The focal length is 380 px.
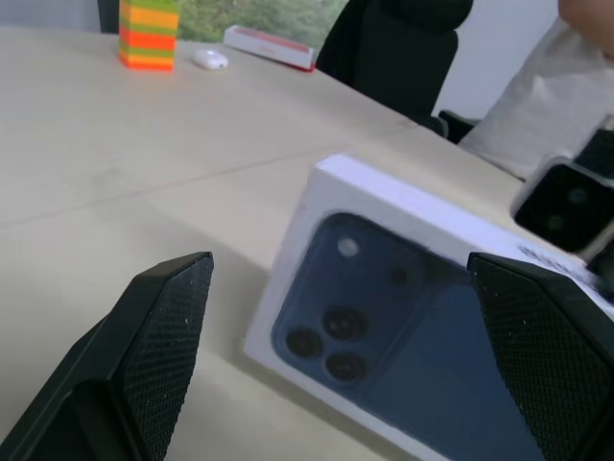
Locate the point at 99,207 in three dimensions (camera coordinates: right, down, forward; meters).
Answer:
(-0.138, -0.016, 0.250)

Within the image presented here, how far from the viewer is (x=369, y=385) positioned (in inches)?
6.22

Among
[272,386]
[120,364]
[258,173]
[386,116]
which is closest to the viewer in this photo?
[120,364]

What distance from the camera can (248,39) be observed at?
68.1 centimetres

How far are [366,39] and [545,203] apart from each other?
88.7 cm

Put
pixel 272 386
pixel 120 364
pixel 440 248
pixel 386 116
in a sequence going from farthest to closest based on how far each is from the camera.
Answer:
1. pixel 386 116
2. pixel 272 386
3. pixel 440 248
4. pixel 120 364

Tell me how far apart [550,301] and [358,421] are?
0.12 m

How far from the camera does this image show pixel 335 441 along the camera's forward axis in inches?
6.70

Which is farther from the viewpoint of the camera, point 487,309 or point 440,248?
point 440,248

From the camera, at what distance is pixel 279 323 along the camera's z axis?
163mm

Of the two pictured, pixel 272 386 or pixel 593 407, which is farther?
pixel 272 386

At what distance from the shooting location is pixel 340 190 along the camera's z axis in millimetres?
134

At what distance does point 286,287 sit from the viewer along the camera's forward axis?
156 mm

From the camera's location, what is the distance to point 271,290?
159 millimetres

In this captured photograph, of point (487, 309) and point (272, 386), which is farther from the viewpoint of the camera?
point (272, 386)

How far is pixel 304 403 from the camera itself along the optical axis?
0.18m

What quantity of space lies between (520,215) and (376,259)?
108 millimetres

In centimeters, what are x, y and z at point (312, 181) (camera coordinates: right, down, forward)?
(0.2, -1.8, 13.8)

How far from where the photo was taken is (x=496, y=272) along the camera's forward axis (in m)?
0.09

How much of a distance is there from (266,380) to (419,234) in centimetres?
10.6

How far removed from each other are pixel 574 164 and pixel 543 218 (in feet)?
0.10

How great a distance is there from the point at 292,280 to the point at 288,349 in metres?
0.04

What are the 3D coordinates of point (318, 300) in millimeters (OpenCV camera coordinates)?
(5, 27, 152)
